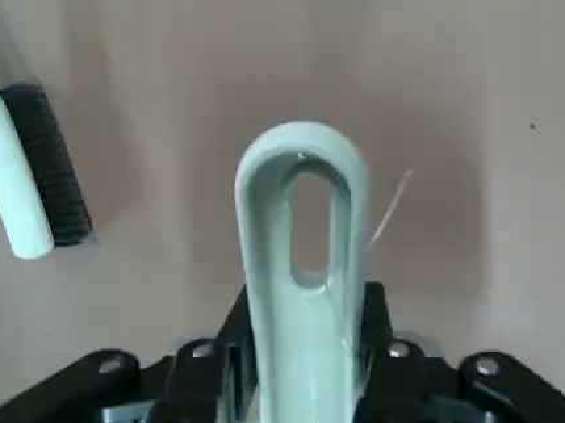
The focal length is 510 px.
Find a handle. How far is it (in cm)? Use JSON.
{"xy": [306, 326], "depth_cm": 15.4}
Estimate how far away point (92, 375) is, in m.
0.099
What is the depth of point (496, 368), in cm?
10.1
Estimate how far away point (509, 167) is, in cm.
39.3
